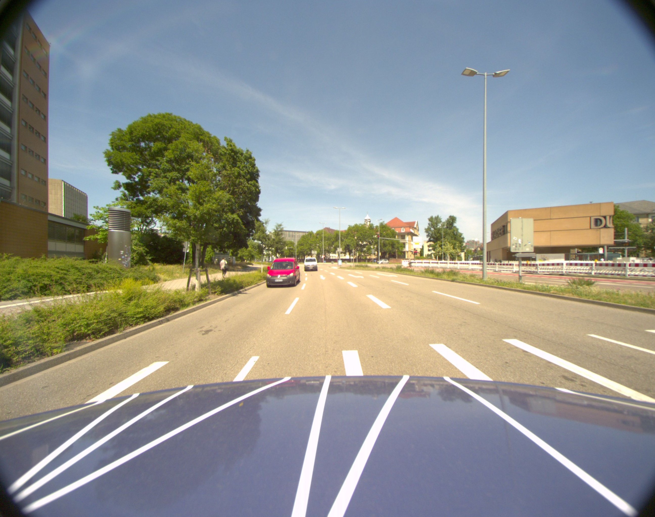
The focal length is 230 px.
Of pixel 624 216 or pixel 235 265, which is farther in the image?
pixel 624 216

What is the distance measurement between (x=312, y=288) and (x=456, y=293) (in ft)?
24.8

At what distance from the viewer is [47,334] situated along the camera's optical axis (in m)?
3.84

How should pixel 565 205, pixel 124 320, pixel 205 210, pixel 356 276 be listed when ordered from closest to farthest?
pixel 124 320
pixel 205 210
pixel 356 276
pixel 565 205

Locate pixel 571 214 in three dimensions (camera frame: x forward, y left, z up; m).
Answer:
(26.62, -28.11, 5.38)

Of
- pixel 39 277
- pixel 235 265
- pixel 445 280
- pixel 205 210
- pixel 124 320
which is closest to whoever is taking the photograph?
pixel 124 320

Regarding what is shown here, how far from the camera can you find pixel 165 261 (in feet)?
116

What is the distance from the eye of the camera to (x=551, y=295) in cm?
834

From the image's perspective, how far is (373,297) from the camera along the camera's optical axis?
9.92 meters

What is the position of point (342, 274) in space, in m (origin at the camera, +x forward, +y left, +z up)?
(25.08, -1.47, -1.45)

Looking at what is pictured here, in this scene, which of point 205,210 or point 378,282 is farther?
point 378,282

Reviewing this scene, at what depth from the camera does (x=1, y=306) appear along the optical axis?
7.83 m

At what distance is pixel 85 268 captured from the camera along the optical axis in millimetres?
10758

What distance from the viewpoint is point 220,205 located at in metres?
9.22

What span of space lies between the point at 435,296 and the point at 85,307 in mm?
10924

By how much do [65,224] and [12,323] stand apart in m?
23.5

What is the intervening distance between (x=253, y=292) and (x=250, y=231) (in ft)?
73.5

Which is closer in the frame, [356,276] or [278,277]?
[278,277]

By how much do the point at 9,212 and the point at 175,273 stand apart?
9413mm

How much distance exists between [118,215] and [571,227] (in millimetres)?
41968

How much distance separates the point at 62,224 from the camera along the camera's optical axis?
19.0 meters

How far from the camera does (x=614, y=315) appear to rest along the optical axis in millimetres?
6068

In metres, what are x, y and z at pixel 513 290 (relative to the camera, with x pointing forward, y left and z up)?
(9.92, -7.96, -1.28)
